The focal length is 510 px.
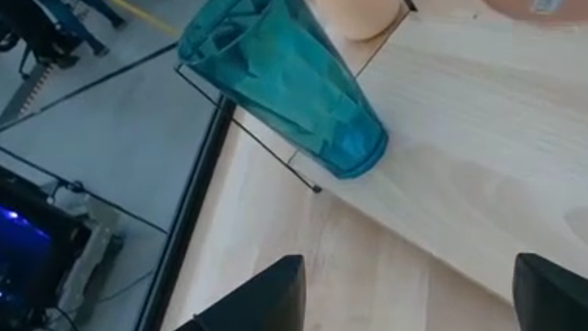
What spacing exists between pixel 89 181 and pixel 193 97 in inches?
30.10

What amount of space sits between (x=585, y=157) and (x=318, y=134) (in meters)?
0.182

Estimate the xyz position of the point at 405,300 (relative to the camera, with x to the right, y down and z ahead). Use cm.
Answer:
(8.3, 10.1, 36.2)

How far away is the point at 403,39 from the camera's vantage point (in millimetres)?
473

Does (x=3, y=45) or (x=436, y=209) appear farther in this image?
(x=3, y=45)

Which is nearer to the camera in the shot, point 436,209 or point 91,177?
point 436,209

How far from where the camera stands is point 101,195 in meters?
2.762

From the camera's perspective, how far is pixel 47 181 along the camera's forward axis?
9.450ft

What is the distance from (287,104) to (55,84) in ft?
14.759

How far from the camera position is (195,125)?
2592 mm

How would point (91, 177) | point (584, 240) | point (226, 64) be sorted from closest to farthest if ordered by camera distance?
point (584, 240) < point (226, 64) < point (91, 177)

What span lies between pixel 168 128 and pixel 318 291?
2434 mm

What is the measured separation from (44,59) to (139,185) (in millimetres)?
2326

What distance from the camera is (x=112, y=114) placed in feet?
10.948

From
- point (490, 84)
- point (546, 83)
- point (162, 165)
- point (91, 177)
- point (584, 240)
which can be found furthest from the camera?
point (91, 177)

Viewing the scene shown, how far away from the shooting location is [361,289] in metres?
0.393

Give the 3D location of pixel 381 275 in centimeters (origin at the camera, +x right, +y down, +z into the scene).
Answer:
(7.0, 8.7, 38.9)

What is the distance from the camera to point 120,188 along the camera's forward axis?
267.8 centimetres

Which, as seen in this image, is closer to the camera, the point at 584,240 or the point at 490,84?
the point at 584,240

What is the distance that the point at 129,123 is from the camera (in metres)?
3.090

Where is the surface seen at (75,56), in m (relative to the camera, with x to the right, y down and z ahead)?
(-1.721, -0.863, 4.356)

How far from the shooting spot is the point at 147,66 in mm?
3483

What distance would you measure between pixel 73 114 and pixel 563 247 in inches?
153.84
